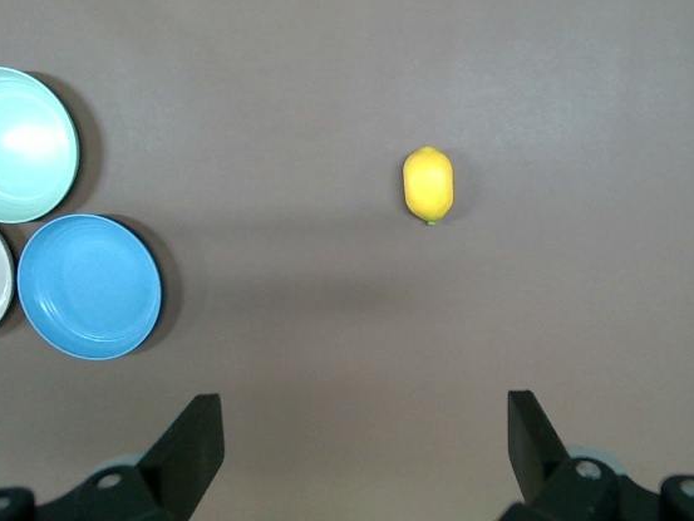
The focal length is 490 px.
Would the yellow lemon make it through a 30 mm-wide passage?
no

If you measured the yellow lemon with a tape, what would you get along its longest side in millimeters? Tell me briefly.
Approximately 91 mm.

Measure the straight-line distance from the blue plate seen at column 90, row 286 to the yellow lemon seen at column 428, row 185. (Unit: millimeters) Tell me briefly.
About 476 mm apart.

